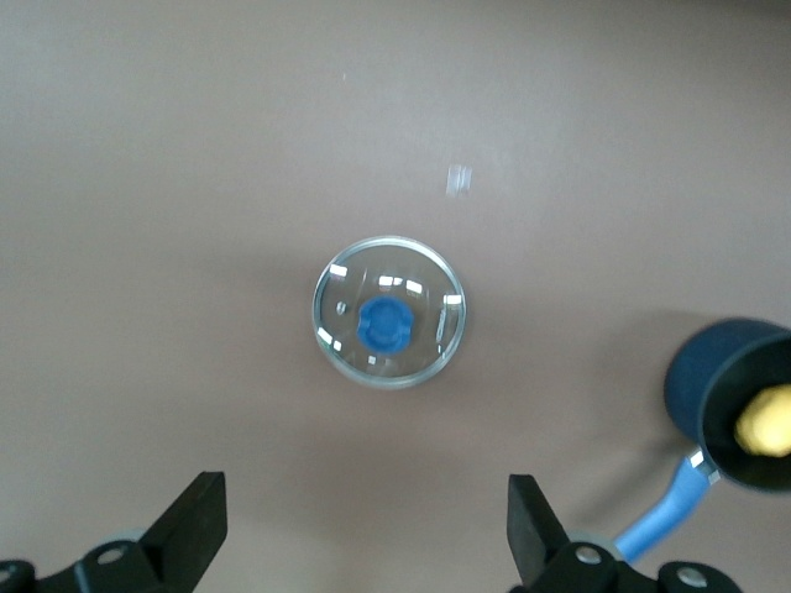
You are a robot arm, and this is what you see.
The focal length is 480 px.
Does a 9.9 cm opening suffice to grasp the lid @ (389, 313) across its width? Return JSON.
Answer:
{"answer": false}
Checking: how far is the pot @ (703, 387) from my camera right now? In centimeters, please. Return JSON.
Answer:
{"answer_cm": 46.3}
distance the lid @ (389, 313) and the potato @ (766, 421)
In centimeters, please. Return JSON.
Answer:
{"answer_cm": 41.0}
